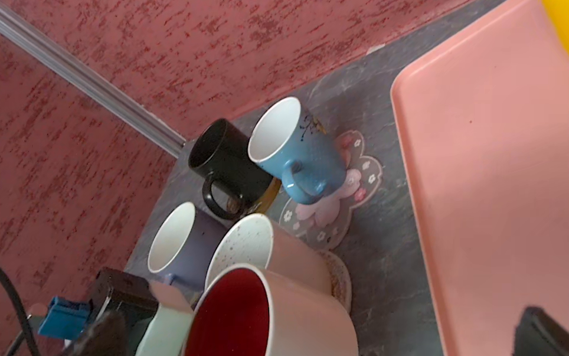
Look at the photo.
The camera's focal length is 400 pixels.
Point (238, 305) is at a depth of 30.0 cm.
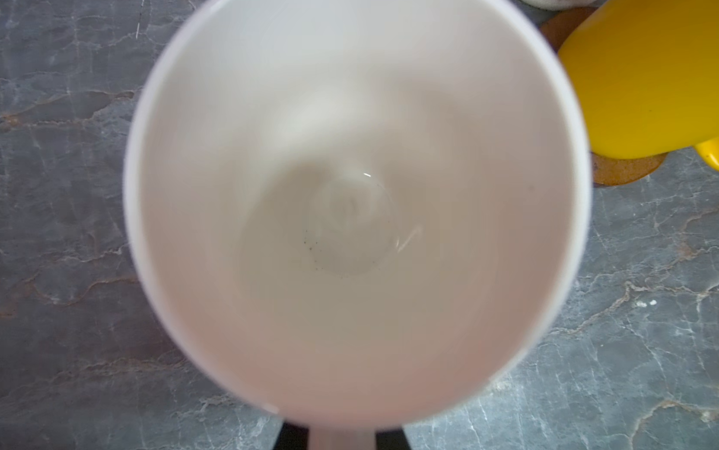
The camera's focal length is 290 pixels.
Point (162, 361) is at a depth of 15.9 cm.
